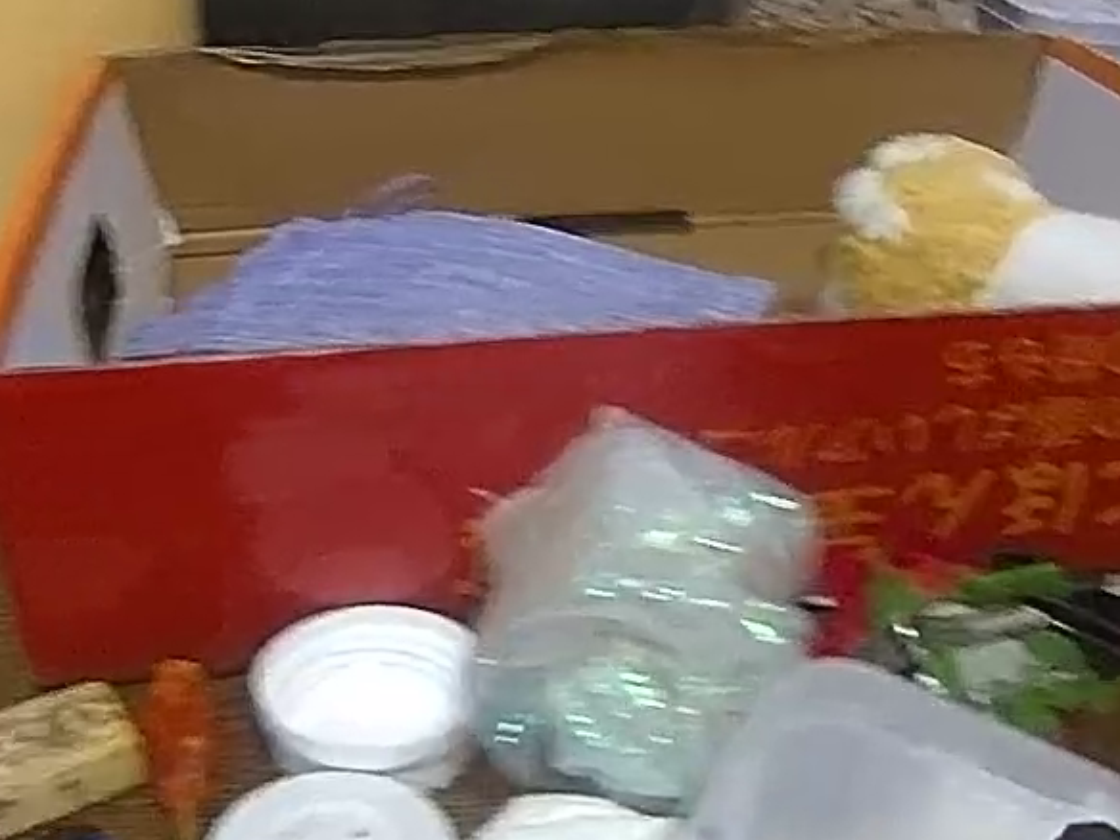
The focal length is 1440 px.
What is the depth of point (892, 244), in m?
0.35
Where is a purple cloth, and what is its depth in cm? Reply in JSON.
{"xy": [440, 286], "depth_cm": 34.3}
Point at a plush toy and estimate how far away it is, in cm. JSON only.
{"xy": [998, 238], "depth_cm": 34.9}
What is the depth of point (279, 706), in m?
0.24
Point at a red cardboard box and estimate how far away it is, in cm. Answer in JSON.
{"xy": [307, 482], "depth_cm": 25.0}
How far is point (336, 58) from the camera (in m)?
0.43
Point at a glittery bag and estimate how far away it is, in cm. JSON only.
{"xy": [653, 624], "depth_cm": 20.9}
